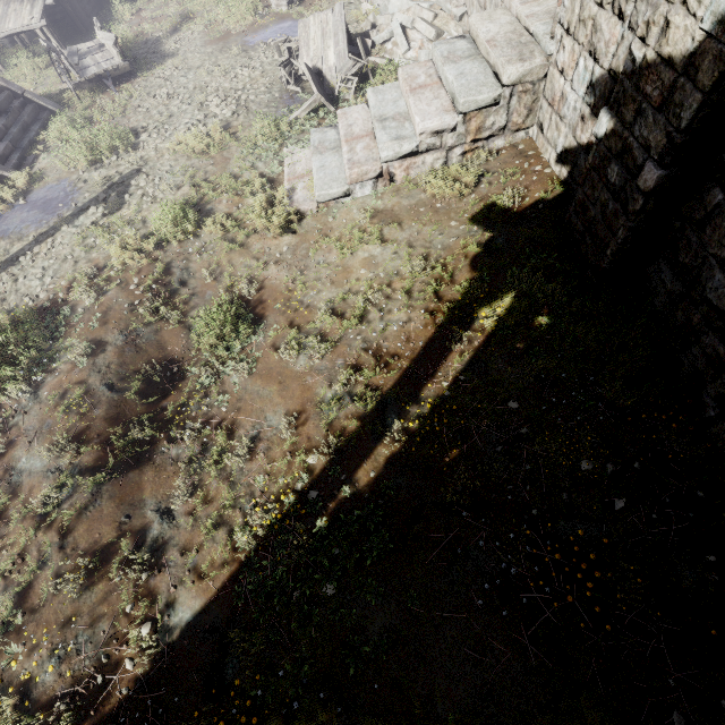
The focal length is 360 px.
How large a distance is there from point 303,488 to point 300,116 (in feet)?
30.4

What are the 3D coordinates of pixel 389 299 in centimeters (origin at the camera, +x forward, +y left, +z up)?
(633, -47, 110)

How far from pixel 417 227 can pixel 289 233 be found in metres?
2.81

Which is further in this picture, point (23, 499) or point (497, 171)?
point (497, 171)

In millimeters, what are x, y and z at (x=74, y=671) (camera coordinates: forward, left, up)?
(4301, 3420, -3662)

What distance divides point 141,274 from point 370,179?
5.17m

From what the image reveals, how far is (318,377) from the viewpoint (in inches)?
236

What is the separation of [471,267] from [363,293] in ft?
6.30

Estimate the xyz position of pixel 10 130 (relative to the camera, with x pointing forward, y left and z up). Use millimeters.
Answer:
(10930, 10605, 6985)

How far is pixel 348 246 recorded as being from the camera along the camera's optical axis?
718 centimetres

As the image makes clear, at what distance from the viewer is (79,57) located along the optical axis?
497 inches

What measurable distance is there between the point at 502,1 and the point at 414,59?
3144mm

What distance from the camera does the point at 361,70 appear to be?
30.7 ft

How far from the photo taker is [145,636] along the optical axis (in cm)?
454

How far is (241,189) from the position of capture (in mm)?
8484

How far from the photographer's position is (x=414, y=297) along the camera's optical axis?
243 inches

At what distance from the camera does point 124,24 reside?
51.8ft

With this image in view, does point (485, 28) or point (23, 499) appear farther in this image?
point (485, 28)

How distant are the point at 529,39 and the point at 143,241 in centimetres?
847

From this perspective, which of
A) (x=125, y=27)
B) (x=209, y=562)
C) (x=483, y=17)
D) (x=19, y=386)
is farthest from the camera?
(x=125, y=27)

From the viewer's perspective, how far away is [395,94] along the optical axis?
7750 mm

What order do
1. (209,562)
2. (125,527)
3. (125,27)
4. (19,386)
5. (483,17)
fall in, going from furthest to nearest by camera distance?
(125,27) → (483,17) → (19,386) → (125,527) → (209,562)

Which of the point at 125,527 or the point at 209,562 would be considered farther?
the point at 125,527
